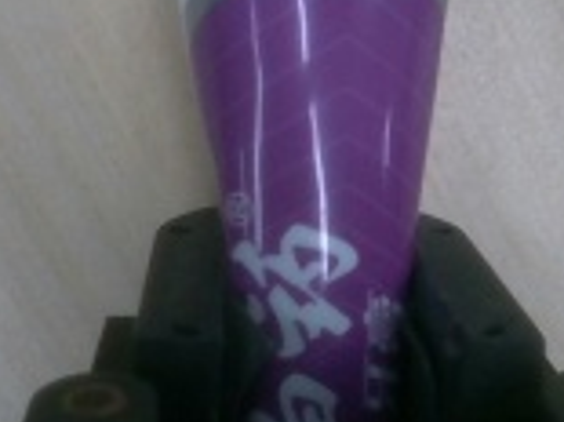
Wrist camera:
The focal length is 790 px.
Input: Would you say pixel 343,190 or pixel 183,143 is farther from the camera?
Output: pixel 183,143
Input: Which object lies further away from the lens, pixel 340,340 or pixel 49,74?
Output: pixel 49,74
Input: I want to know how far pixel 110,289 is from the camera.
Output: 0.115 m
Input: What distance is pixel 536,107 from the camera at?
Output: 0.116 m
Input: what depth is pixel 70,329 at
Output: 0.115 m
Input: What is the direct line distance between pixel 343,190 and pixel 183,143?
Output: 0.040 m
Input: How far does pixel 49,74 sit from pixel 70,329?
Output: 0.037 m
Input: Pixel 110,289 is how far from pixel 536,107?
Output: 0.067 m
